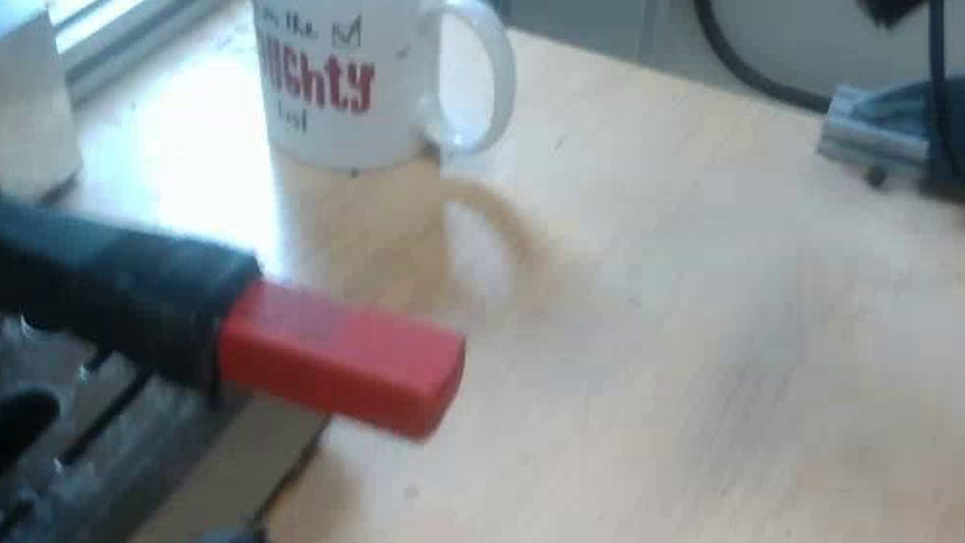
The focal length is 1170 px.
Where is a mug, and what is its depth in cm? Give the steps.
Position in the image: (353, 31)
Edges: (258, 41), (495, 14)
Apparent size = √((495 - 258)² + (41 - 14)²) = 239 px
Real size ≈ 10.3 cm
Distance from the camera = focal length · real size / apparent size = 1170 · 10.3 / 239 = 50.4 cm
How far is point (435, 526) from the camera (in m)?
0.39
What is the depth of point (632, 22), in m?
1.44
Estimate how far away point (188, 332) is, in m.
0.23
